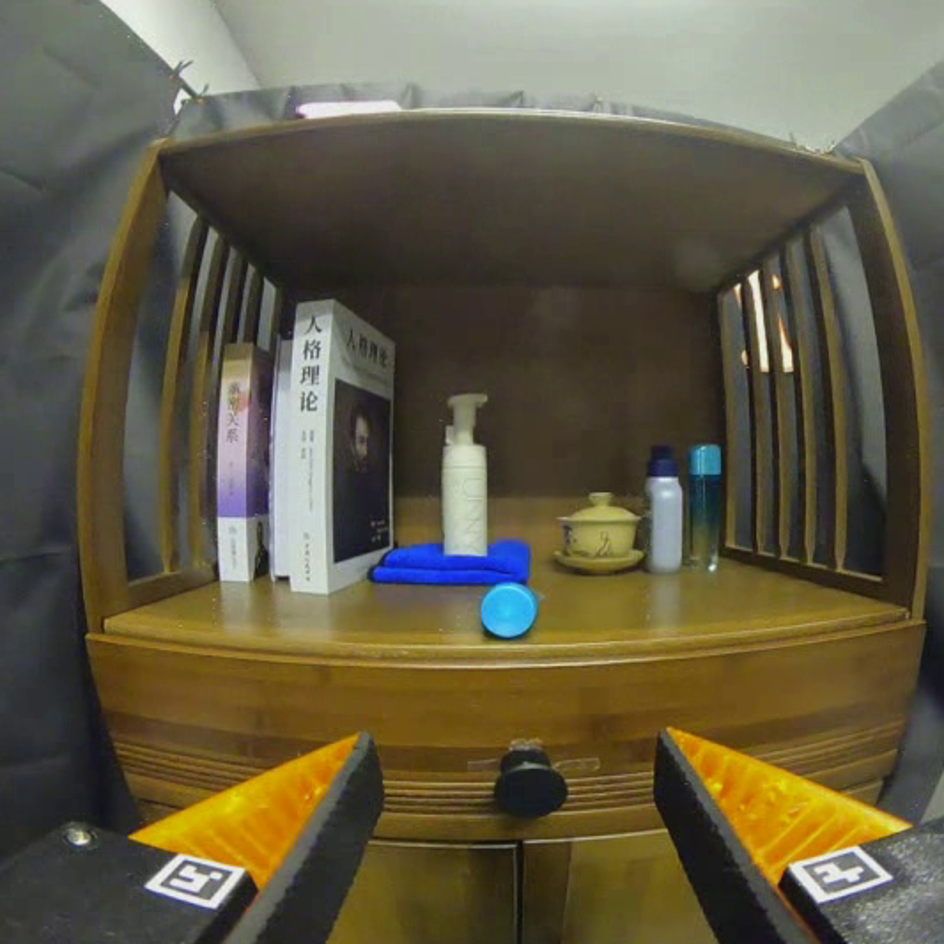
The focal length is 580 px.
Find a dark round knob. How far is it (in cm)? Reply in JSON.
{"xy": [532, 785], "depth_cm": 25.0}
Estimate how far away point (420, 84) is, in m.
1.219
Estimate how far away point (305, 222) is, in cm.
46.3
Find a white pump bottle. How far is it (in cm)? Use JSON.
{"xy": [461, 452], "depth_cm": 56.4}
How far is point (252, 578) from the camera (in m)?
0.476
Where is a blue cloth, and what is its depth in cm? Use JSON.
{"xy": [413, 564], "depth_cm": 50.7}
